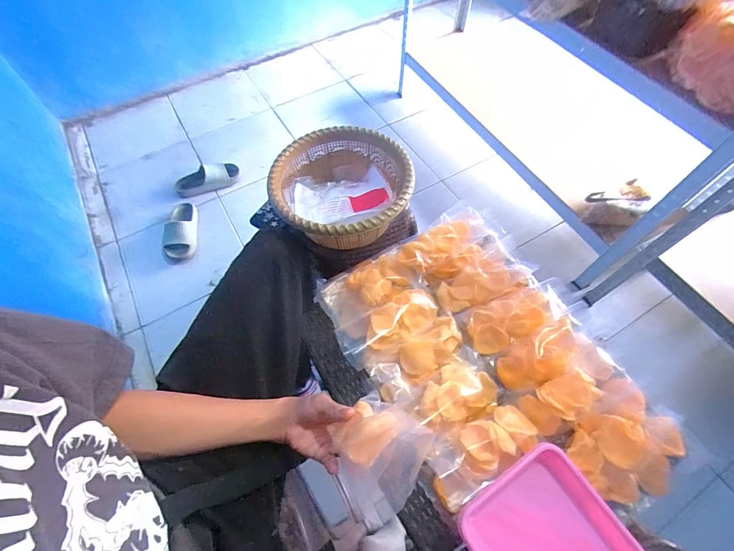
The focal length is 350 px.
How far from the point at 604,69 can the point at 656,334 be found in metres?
0.831

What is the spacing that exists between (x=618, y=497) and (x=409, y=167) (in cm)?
62.0

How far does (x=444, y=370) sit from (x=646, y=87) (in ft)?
2.815

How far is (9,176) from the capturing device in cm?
103.4

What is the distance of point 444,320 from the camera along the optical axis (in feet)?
2.014

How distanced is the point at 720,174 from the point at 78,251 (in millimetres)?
1767

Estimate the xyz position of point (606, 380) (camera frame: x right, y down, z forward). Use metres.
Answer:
(0.395, 0.172, 0.580)

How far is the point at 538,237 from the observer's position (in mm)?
1303

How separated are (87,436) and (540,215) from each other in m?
1.433

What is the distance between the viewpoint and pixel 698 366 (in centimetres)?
106.8

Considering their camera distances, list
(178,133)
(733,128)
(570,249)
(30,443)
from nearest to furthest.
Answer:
1. (30,443)
2. (733,128)
3. (570,249)
4. (178,133)

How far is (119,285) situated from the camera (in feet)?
4.082

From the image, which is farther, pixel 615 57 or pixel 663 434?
pixel 615 57

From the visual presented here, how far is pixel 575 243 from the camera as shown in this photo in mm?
1279

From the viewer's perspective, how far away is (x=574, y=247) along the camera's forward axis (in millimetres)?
1270

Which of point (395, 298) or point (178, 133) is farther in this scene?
point (178, 133)

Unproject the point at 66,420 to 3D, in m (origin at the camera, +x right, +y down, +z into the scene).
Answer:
(-0.242, 0.117, 0.283)

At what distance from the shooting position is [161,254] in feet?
4.262

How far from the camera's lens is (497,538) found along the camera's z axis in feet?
1.548

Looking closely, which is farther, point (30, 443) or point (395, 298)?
point (395, 298)

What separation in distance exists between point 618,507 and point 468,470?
9.03 inches

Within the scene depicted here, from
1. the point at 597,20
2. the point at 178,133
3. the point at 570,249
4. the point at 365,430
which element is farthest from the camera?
the point at 178,133

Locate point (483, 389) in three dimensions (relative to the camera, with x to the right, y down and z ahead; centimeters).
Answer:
(18.6, 18.2, 56.2)
